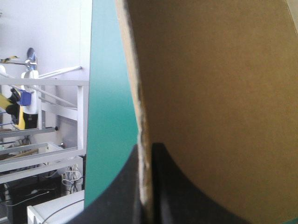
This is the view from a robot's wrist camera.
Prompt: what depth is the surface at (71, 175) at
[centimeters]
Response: Estimated at 205.3 cm.

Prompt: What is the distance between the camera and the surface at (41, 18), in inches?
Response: About 96.6 in.

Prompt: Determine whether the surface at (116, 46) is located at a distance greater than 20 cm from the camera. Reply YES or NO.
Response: YES

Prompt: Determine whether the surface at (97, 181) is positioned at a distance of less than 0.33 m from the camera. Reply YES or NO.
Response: NO

